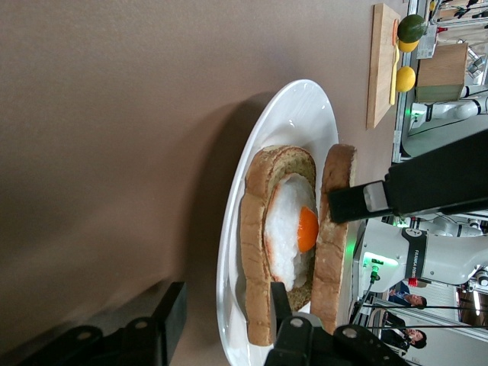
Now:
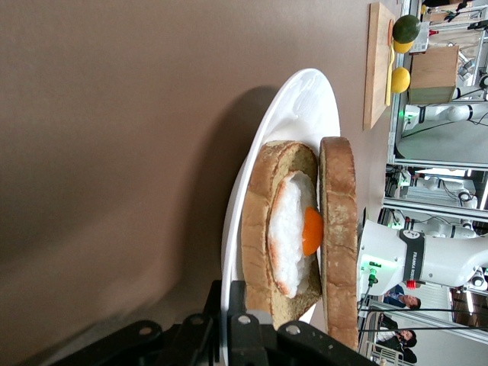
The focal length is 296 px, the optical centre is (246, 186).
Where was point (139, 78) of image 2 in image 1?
[149, 90]
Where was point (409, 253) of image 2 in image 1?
[411, 251]
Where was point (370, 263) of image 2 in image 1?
[372, 260]
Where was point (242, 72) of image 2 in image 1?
[244, 79]
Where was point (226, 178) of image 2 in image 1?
[228, 179]
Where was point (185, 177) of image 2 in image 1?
[190, 178]
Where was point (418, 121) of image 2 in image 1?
[425, 119]
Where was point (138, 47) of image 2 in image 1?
[147, 62]
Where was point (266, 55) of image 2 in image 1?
[267, 61]
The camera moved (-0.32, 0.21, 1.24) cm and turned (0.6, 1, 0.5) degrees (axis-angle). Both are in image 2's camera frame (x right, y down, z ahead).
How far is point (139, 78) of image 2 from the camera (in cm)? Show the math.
In image 1: (149, 90)
Lens distortion: small
Without the rotation = (149, 90) rotated by (-0.6, -1, -0.5) degrees = (143, 94)
Disparity in y = 94 − 78 = 16 px
Pixels from centre = 94 − 186 = -92 px
Depth = (focal length × move down − pixels from centre × move ahead) / disparity = (296 × 0.21 − (-92) × 1.24) / 16 = (62.16 − (-114.08)) / 16 = 176.24 / 16 = 11.0 cm
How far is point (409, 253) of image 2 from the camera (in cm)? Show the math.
In image 1: (411, 251)
Lens distortion: small
Without the rotation = (411, 251) rotated by (-0.6, -1, -0.5) degrees = (405, 252)
Disparity in x = 405 − 409 = -4 px, too small to triangulate
Estimated depth ≈ 69.0 cm
